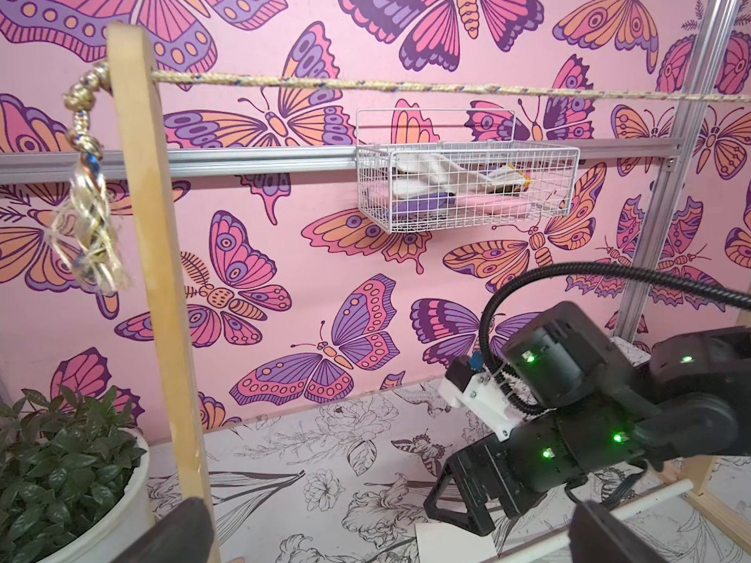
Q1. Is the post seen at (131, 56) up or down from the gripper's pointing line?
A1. Move the gripper up.

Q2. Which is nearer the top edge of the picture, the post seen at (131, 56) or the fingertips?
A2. The post seen at (131, 56) is closer to the top edge than the fingertips.

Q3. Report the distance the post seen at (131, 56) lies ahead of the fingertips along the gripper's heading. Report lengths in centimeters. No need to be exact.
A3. About 10 cm, forward only.

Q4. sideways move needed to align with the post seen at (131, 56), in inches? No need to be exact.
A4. Probably 4 in left.

